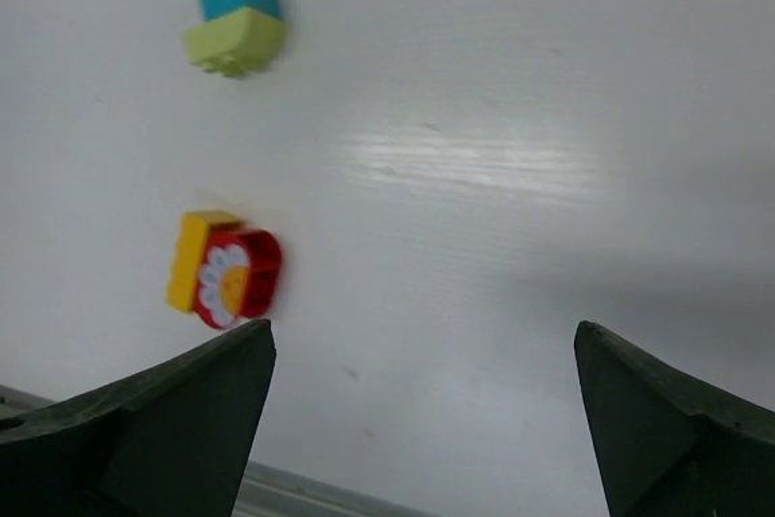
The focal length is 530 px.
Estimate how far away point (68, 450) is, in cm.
6.9
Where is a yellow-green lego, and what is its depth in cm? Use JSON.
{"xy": [232, 45], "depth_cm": 29.9}
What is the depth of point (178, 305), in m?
0.34
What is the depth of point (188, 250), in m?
0.33
